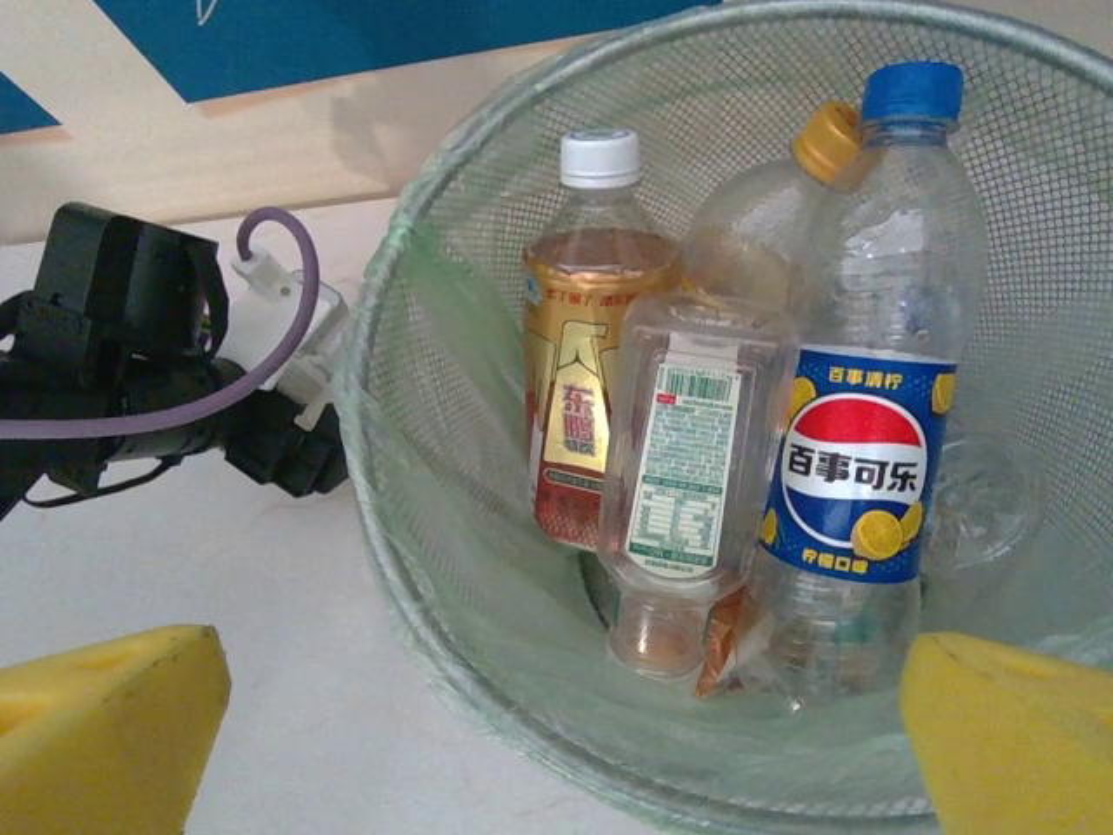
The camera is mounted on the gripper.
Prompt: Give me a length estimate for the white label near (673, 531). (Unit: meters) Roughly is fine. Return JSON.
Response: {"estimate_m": 0.08}

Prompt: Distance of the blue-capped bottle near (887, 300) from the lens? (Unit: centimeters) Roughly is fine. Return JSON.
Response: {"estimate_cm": 23}

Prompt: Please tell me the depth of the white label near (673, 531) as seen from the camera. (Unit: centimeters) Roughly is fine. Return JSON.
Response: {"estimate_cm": 23}

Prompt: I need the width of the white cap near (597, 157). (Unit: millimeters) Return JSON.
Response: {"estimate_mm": 29}

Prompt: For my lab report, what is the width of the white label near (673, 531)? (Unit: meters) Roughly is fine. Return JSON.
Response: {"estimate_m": 0.03}

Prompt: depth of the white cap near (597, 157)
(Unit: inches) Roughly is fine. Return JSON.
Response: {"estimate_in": 10}

